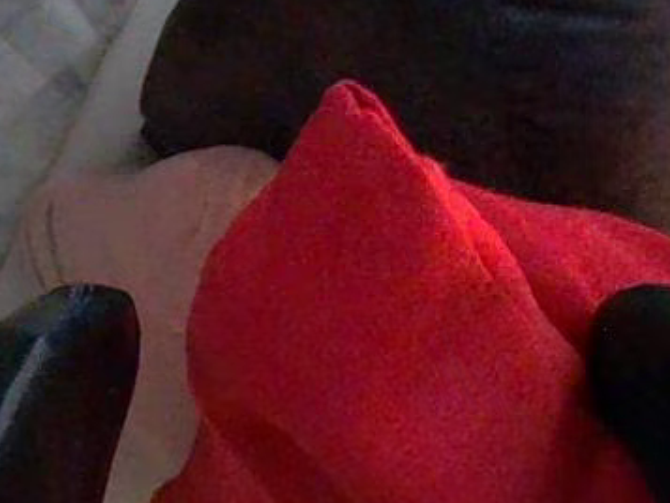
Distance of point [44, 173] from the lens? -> 27.1in
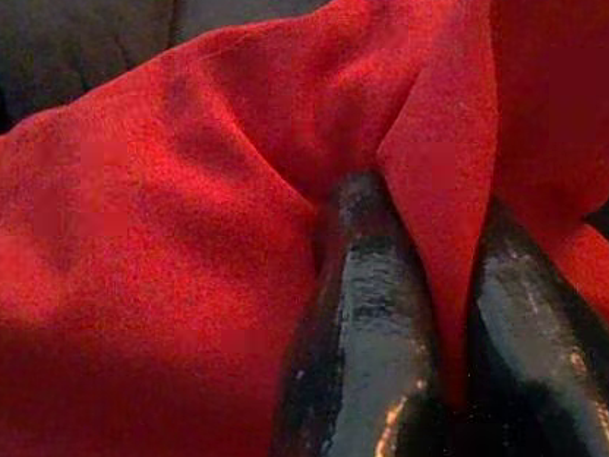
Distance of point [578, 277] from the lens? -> 3.7in
